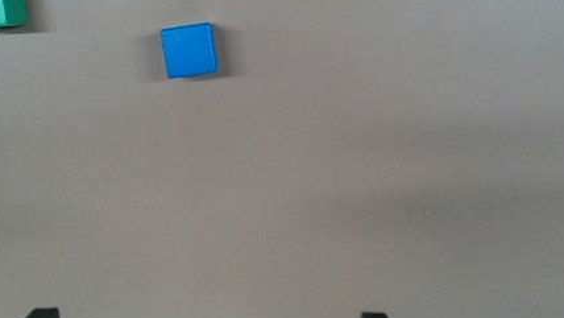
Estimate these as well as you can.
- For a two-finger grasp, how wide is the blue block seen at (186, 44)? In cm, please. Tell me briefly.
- The real width of the blue block seen at (186, 44) is roughly 5.1 cm.
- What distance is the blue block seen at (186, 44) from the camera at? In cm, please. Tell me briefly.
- The estimated depth of the blue block seen at (186, 44) from the camera is 50.3 cm.
